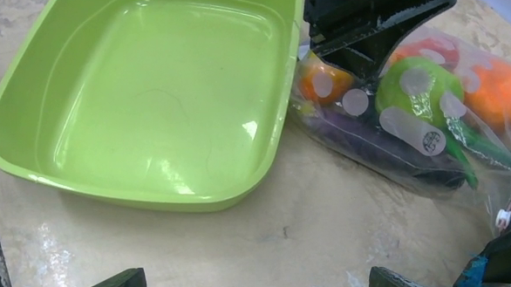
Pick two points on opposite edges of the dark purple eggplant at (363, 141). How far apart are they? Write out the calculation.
True size ≈ 17.8 cm
Endpoints: (300, 116), (463, 183)
Size in pixels = √((463 − 300)² + (183 − 116)²) = 176 px
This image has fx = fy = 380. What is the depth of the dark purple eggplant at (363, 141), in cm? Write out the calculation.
Depth = focal length × true size ÷ size in pixels = 380 × 17.8 ÷ 176 = 38.4 cm
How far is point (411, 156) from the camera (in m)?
0.36
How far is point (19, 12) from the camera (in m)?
0.53
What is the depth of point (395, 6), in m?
0.25
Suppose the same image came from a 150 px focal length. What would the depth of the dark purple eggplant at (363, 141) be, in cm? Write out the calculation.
Depth = focal length × true size ÷ size in pixels = 150 × 17.8 ÷ 176 = 15.2 cm
